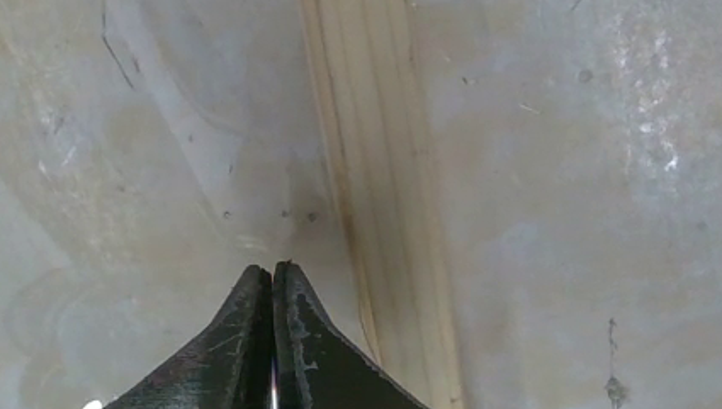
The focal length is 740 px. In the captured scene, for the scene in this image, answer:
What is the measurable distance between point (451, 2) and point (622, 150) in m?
0.043

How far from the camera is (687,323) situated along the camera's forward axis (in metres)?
0.157

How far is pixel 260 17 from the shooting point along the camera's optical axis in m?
0.138

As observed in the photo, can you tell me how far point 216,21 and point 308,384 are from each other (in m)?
0.080

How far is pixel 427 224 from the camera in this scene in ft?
0.497

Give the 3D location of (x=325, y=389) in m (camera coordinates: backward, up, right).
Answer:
(-0.085, -0.021, -0.004)

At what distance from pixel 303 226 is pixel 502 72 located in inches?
2.00

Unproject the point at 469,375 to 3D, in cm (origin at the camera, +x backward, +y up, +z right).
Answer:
(-16.6, -3.8, 2.3)

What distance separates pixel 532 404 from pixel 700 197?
5.7 cm

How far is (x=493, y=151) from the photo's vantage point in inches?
5.71

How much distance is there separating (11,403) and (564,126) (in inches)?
5.83

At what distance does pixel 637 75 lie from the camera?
0.450ft

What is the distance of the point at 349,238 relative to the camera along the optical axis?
0.508 ft

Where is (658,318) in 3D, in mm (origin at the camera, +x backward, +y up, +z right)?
(-157, -23, 60)

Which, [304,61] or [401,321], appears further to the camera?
[401,321]

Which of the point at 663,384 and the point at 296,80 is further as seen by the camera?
the point at 663,384

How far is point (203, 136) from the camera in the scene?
148mm

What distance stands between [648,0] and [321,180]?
0.225 feet

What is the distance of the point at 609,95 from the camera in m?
0.139

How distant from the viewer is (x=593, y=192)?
0.147 m
